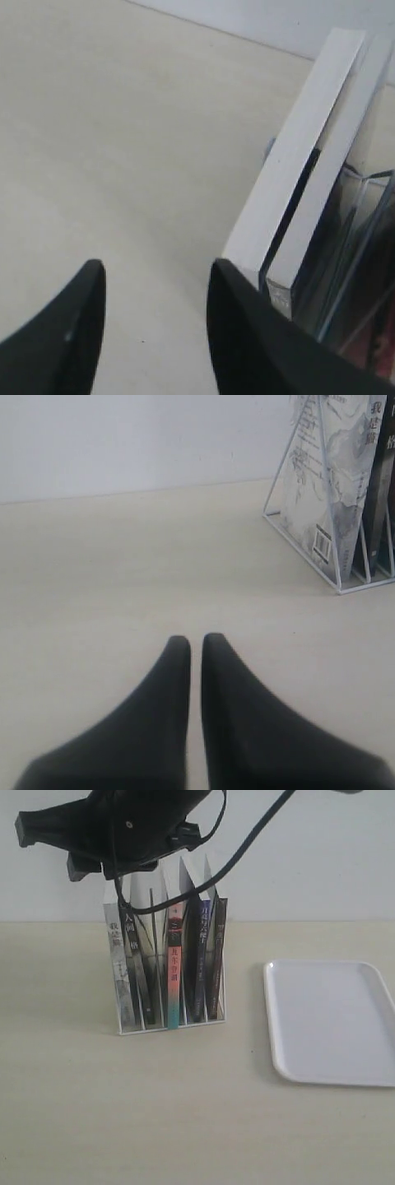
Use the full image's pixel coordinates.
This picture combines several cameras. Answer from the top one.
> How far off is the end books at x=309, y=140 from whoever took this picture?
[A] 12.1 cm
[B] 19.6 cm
B
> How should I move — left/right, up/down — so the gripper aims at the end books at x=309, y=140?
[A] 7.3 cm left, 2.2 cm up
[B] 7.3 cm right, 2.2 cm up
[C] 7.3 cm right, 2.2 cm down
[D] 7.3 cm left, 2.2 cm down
B
